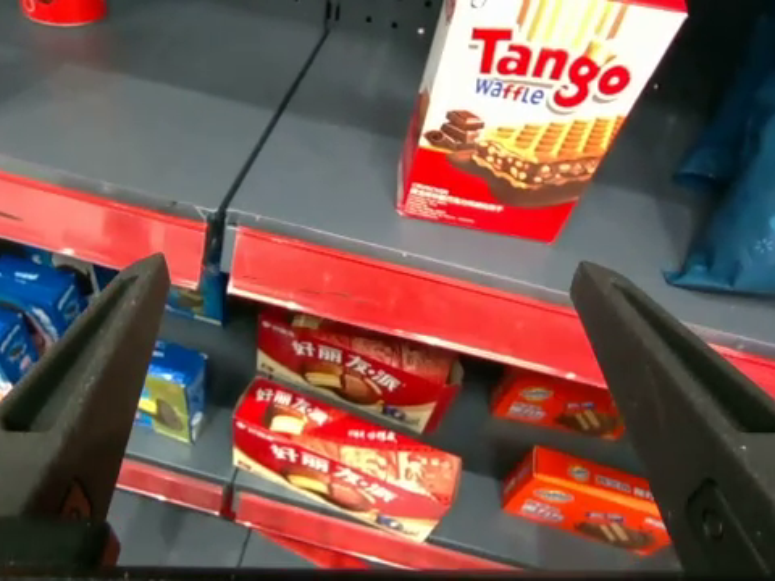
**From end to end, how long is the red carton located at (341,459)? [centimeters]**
About 23.6 cm.

